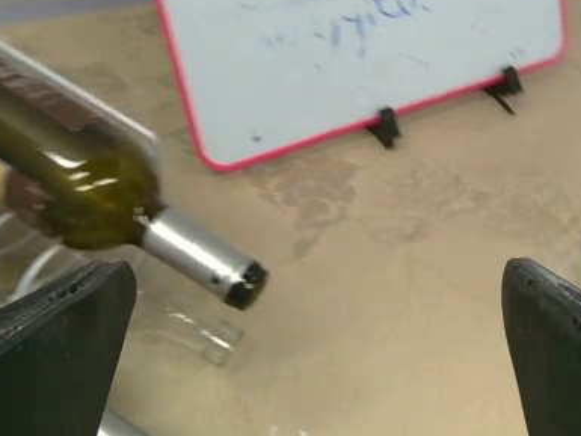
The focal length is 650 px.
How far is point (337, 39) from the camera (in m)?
0.577
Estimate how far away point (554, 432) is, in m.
0.113
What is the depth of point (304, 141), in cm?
58.4
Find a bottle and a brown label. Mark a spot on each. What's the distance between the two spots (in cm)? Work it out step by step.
Bottle: pixel (47, 157), depth ≈ 35.2 cm
Brown label: pixel (47, 98), depth ≈ 37.2 cm
Difference in the image plane ≈ 3.5 cm
Depth difference = 37.2 - 35.2 = 2.0 cm
Distance = √(difference in the image plane² + depth difference²) = √(3.5² + 2.0²) = 4.0 cm
